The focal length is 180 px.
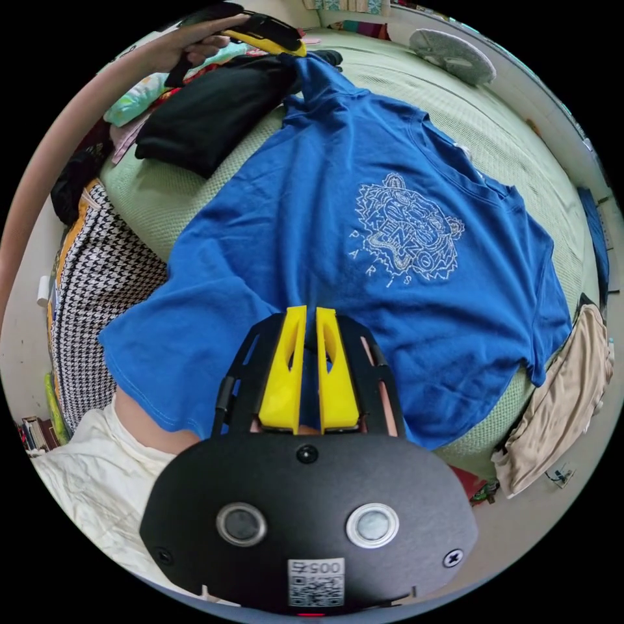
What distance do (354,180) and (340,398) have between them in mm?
215

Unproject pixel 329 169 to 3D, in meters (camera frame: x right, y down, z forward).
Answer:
(0.018, -0.169, 0.171)

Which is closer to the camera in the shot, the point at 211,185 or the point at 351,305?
the point at 351,305

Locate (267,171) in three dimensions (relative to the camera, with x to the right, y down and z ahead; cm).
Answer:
(-5.6, -17.0, 17.3)

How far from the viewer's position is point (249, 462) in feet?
0.135

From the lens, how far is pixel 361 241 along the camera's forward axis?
0.164 m

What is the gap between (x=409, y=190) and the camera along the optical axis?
0.167 m

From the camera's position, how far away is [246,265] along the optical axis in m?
0.174

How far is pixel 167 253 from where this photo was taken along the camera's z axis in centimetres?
21.0

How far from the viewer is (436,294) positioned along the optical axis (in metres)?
0.155

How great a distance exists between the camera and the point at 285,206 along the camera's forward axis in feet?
0.558

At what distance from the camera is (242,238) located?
6.85 inches

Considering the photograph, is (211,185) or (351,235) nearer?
(351,235)

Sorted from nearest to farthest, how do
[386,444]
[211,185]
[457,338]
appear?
[386,444] < [457,338] < [211,185]

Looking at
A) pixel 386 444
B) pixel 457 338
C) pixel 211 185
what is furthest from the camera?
pixel 211 185

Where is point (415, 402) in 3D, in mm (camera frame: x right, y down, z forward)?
(101, 87, 152)

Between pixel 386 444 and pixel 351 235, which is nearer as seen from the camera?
pixel 386 444

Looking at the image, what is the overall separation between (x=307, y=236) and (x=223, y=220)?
0.103 meters

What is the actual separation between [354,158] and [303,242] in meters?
0.135

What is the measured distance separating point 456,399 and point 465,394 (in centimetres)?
1.2

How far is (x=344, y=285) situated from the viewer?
6.38 inches

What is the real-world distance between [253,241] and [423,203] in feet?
0.645
